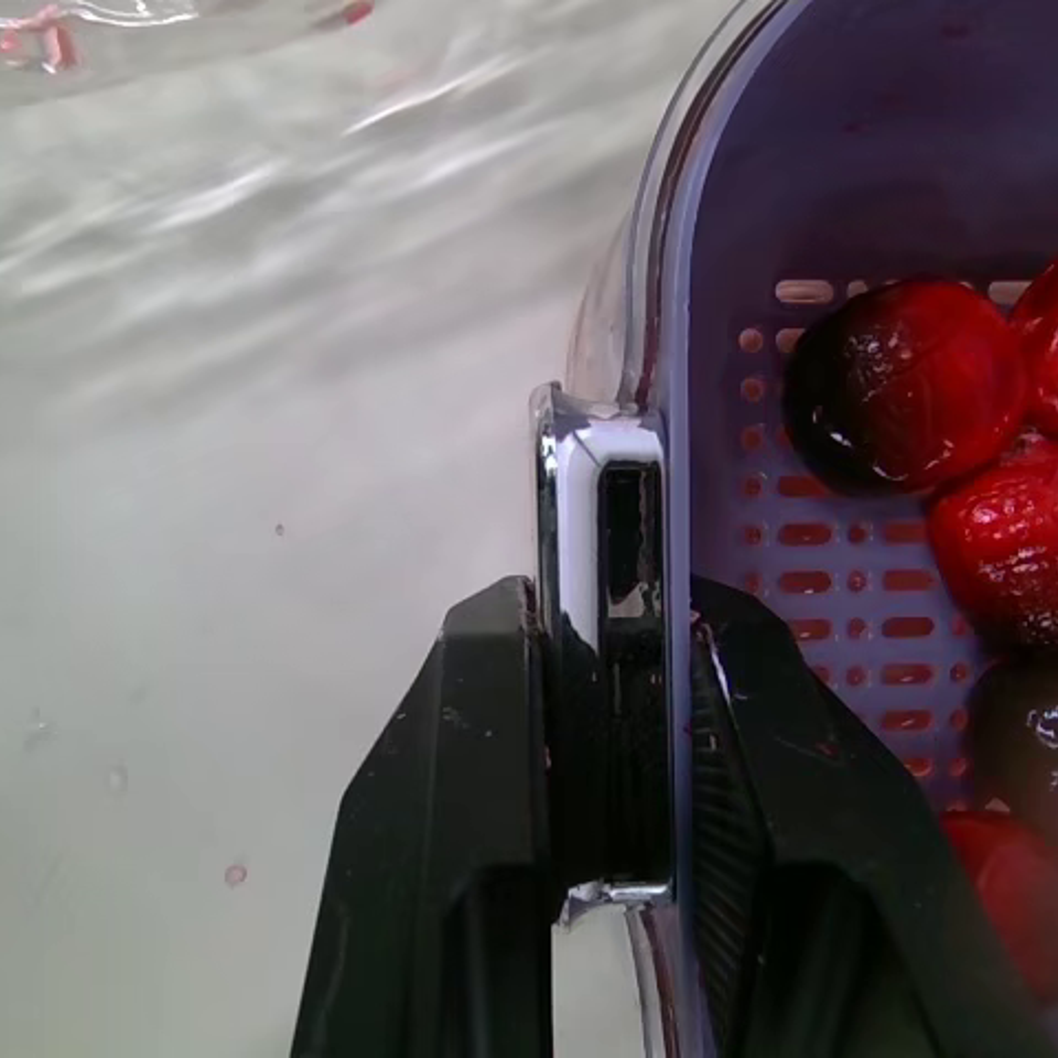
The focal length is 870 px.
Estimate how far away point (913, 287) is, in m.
0.125
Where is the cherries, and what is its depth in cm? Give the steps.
Location: (1045, 530)
Edges: (1040, 439), (1040, 644)
Apparent size = 644 - 439 = 205 px
True size ≈ 3.1 cm
Depth = focal length × true size / apparent size = 870 × 3.1 / 205 = 13.2 cm
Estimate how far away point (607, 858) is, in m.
0.076
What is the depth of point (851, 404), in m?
0.126
